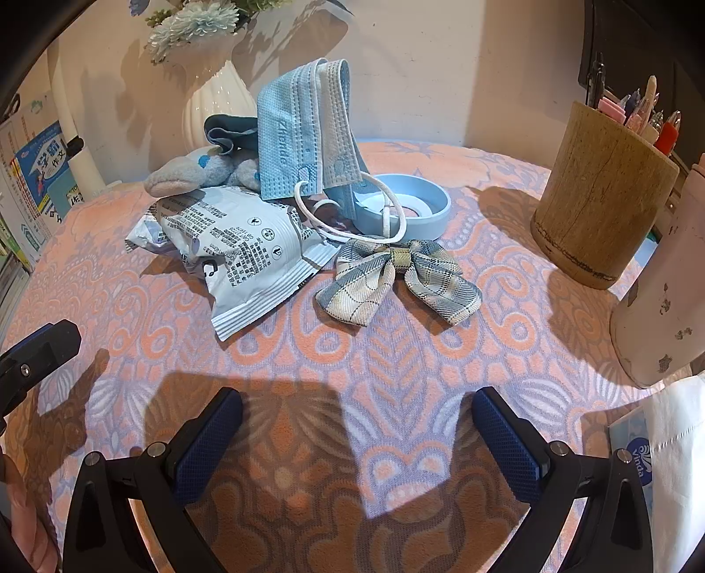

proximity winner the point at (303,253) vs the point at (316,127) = the point at (316,127)
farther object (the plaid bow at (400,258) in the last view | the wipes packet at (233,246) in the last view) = the plaid bow
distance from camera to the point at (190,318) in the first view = 13.2 centimetres
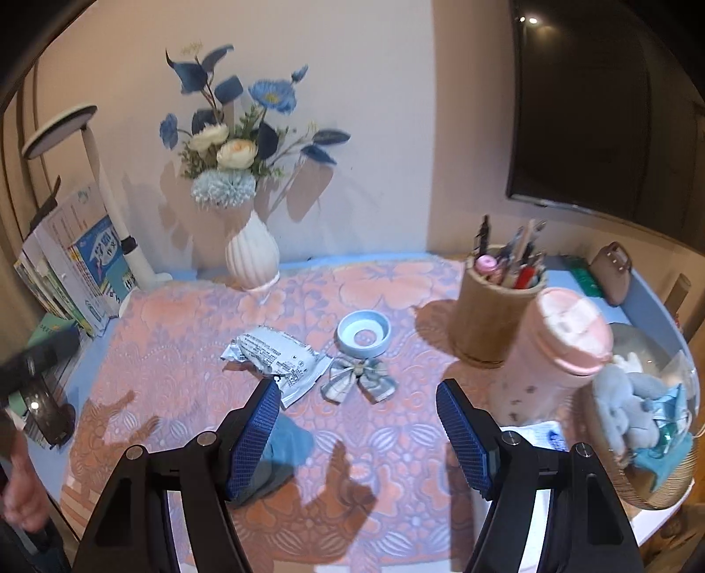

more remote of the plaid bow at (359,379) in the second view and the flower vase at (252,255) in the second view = the flower vase
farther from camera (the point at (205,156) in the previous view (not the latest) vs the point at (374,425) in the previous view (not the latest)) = the point at (205,156) in the previous view (not the latest)
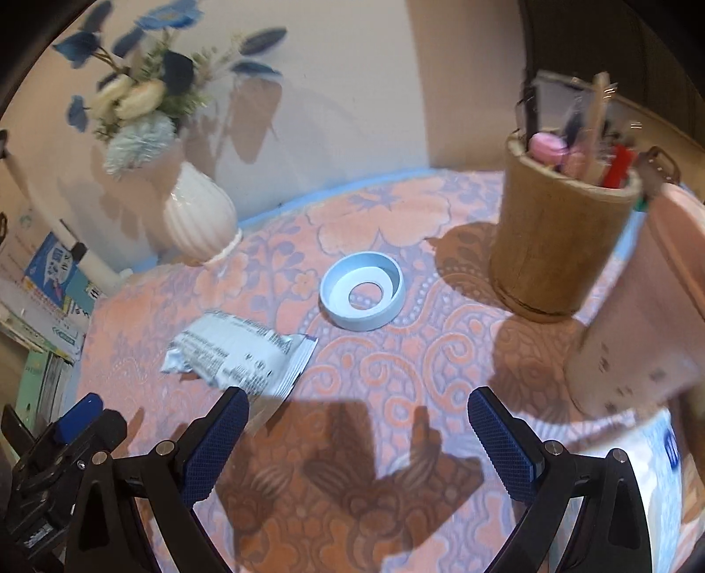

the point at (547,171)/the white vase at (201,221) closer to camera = the point at (547,171)
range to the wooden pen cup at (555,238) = 11.8 centimetres
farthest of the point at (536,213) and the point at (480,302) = the point at (480,302)
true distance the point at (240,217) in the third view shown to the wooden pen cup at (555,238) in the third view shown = 40.8 centimetres
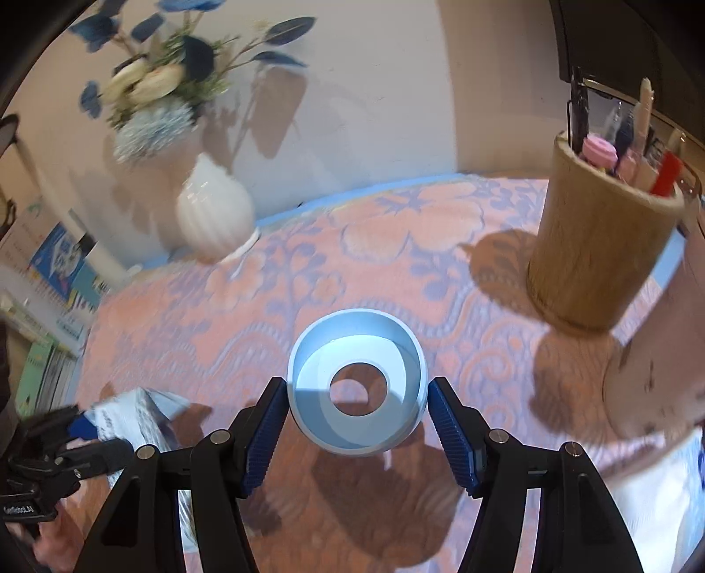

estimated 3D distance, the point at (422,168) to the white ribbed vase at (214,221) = 26.6 centimetres
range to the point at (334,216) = 28.7 centimetres
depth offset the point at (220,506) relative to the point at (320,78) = -17.4 centimetres
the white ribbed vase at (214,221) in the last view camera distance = 25.2 centimetres
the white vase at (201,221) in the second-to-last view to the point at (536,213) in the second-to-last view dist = 31.4 centimetres
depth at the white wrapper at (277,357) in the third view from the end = 28.3 centimetres
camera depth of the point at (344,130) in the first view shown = 10.2 centimetres
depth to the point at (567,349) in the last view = 14.4 centimetres
